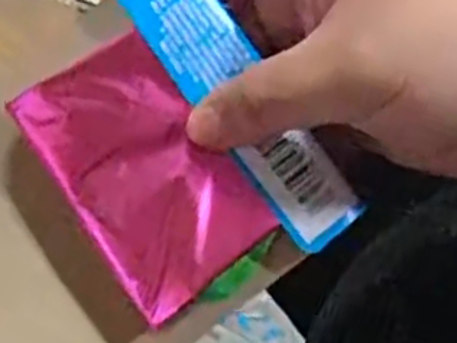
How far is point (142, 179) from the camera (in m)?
0.290
